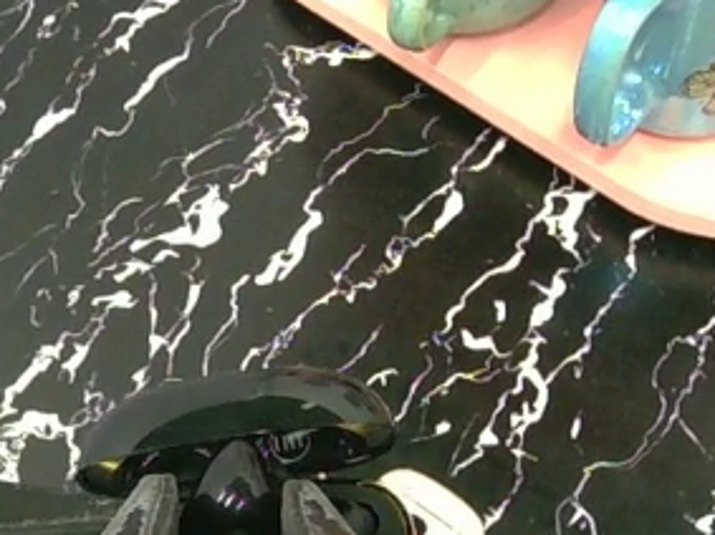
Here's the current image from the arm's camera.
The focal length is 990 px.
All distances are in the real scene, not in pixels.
Input: How far is it from the spot at 6,341 over to the spot at 79,41?
Output: Roughly 21.0 cm.
Input: What's the range from the camera to the spot at 205,132?
Output: Roughly 56.7 cm.
Input: Estimate how far the spot at 264,34 lies from the spot at 205,132 in the physical scene.
Output: Roughly 7.8 cm.
Input: So how far away from us is the spot at 564,16 in this picture?
Output: Roughly 54.5 cm.
Input: Along the viewing direction, how far away is the spot at 622,203?
Output: Roughly 50.2 cm.
